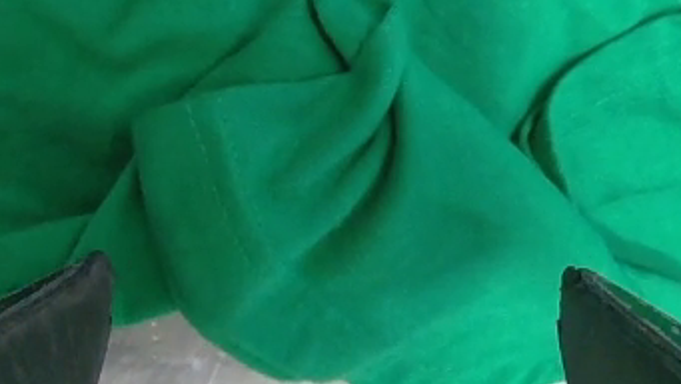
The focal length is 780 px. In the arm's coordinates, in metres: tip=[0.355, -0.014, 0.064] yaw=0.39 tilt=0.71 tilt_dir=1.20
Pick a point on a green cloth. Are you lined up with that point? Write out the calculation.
Green cloth: at (396, 13)
Where the gripper would land, going straight down: (284, 237)
Gap right in the picture ≈ 0.035 m
Gap up in the picture ≈ 0.043 m
Picture right, in the arm's axes = (cos(yaw), sin(yaw)) = (cos(0.39), sin(0.39)) = (0.925, 0.380)
Picture up, in the arm's axes = (-sin(yaw), cos(yaw)) = (-0.380, 0.925)
Move = gap right * picture right + gap up * picture up = 0.035 * (0.925, 0.380) + 0.043 * (-0.380, 0.925) = (0.016, 0.053) m
Target = tip + move = (0.355, -0.014) + (0.016, 0.053) = (0.371, 0.039) m
Distance to move = sqrt(0.016^2 + 0.053^2) = 0.055 m
Lined up (within 0.02 m)? 0.055 >= 0.02, so no
